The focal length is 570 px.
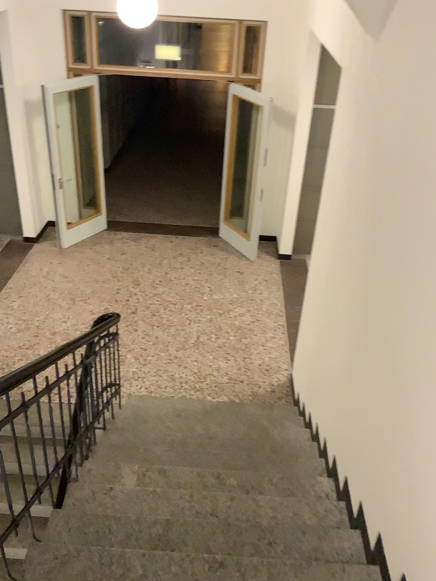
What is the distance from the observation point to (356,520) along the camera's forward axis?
295cm

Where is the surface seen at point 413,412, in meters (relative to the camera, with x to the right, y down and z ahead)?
(0.76, 0.47, 2.24)

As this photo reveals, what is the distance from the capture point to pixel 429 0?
93.9 inches

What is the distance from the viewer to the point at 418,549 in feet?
6.82

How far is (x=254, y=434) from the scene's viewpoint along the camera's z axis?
169 inches

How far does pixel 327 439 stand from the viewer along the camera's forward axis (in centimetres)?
373

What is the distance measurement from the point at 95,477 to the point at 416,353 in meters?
2.07

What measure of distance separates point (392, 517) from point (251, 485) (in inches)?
44.4

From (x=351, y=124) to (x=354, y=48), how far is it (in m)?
0.46

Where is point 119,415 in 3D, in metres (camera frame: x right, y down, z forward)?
(-0.78, 0.99, 4.55)

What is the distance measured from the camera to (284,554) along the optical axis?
258cm

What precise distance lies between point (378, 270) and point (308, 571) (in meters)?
1.42

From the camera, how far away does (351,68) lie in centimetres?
370

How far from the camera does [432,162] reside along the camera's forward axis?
2.21 m

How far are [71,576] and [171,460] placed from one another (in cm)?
139

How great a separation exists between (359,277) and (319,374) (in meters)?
1.17

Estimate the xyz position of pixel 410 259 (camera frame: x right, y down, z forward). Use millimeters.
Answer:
(800, -130, 2400)

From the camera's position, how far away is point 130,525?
110 inches
